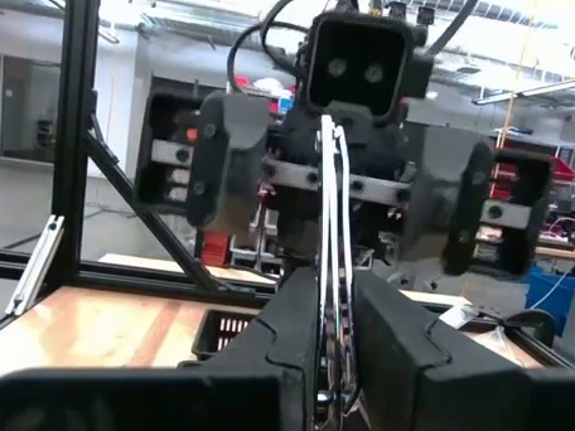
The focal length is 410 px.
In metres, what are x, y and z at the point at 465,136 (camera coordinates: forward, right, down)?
(0.160, 0.071, -0.031)

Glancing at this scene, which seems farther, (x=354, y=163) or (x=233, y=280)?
(x=233, y=280)

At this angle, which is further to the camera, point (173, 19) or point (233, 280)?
point (173, 19)

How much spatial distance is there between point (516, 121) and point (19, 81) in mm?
5942

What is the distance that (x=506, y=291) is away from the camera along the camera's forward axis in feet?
12.101

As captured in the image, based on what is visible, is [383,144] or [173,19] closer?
[383,144]

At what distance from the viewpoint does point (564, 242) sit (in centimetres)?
245.2

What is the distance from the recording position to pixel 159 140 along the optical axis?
0.187 m

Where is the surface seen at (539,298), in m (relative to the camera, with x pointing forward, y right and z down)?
(3.099, 1.944, 0.638)

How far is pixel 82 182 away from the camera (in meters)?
0.599

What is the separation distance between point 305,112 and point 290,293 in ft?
0.416

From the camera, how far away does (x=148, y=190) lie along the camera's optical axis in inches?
7.51

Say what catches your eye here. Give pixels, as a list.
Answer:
- thin white-clear packet (331,251)

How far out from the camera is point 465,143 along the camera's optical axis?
0.522 ft

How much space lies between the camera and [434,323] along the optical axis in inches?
2.85

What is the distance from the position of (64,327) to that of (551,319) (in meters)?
0.749

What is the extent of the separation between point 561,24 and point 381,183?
16.548 feet

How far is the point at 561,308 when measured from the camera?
2.848 metres
